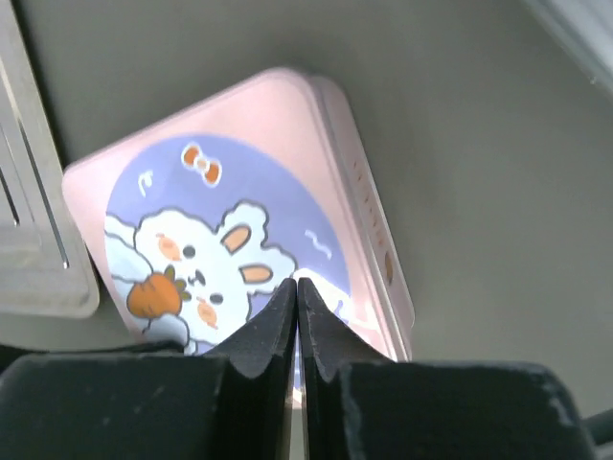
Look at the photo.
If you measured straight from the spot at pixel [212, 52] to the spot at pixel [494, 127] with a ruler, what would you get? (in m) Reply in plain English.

Straight-line distance, the spot at pixel [212, 52] to the spot at pixel [494, 127]: 0.177 m.

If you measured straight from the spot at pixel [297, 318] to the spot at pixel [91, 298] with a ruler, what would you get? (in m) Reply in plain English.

Straight-line distance, the spot at pixel [297, 318] to the spot at pixel [91, 298]: 0.309 m.

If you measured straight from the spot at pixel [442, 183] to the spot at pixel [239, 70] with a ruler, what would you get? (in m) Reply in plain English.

Straight-line distance, the spot at pixel [442, 183] to the spot at pixel [239, 70]: 0.144 m.

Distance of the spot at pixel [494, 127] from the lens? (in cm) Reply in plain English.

The estimated depth of the spot at pixel [494, 127] from the camera is 20.4 cm.

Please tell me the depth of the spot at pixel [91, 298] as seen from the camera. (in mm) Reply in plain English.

From the viewpoint of this photo, the spot at pixel [91, 298] is 341 mm away.

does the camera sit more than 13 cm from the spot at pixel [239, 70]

Yes

